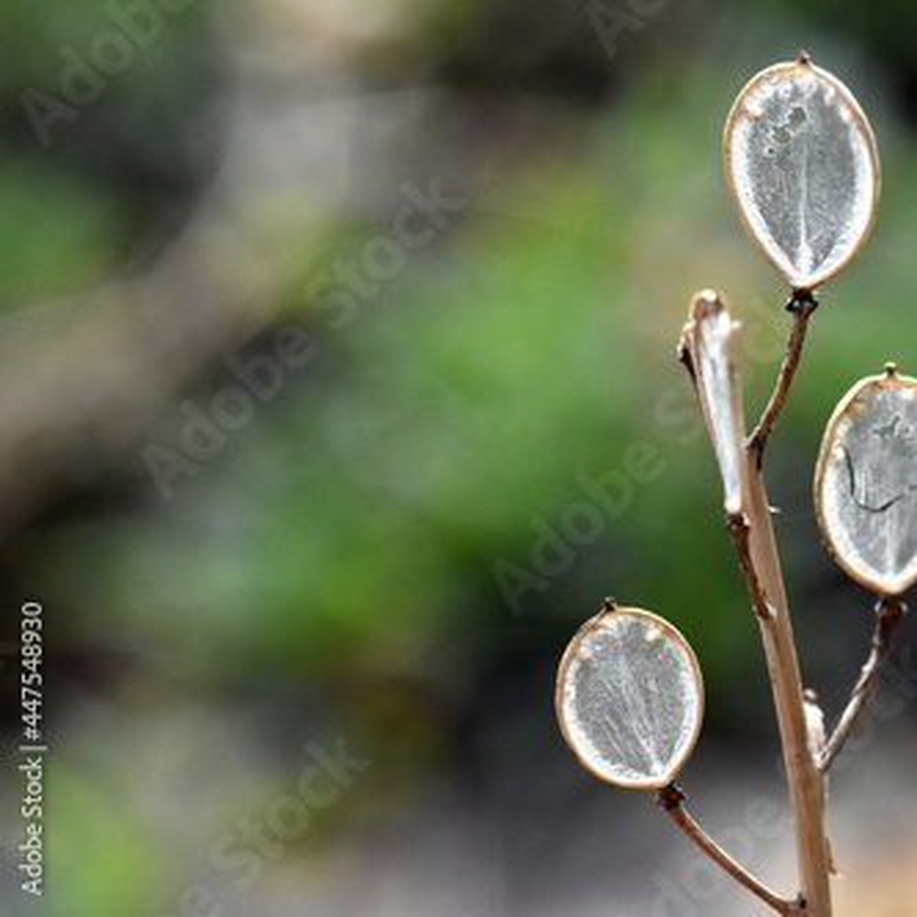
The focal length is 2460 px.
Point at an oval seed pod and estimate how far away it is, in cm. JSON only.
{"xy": [890, 480], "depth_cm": 15.1}
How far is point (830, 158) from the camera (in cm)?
14.7
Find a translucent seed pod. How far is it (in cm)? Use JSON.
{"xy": [802, 169], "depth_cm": 14.7}
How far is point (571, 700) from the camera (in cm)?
15.1
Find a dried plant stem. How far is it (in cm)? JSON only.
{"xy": [868, 676], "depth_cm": 15.3}
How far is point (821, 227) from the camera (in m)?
0.147
